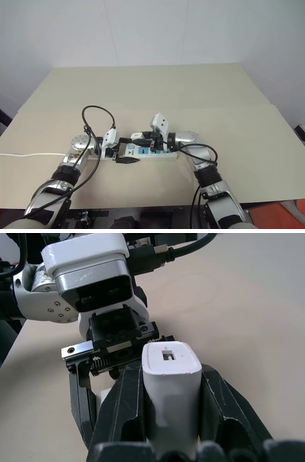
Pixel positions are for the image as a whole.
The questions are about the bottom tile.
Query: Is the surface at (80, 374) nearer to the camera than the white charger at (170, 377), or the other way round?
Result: The white charger at (170, 377), by the look of it.
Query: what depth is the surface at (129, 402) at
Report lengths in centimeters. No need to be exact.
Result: That's 6 cm.
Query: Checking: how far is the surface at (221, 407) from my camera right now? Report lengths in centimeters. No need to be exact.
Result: The camera is 6 cm from the surface at (221, 407).
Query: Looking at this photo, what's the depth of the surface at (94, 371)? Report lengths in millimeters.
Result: It's roughly 149 mm from the lens.
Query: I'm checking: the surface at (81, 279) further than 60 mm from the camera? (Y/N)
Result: Y.
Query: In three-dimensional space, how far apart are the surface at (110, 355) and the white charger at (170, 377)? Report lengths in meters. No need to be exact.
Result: Around 0.09 m.
